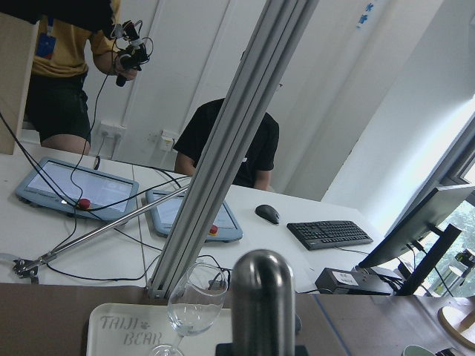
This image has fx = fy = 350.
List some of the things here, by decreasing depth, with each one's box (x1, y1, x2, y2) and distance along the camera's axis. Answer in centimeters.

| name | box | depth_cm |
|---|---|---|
| black keyboard | [286, 221, 373, 250] | 137.7 |
| black computer mouse | [255, 205, 280, 225] | 135.4 |
| black box | [315, 268, 393, 295] | 104.4 |
| black computer monitor | [358, 184, 475, 295] | 99.5 |
| black computer mouse | [295, 314, 302, 334] | 74.6 |
| clear wine glass | [151, 263, 228, 356] | 48.5 |

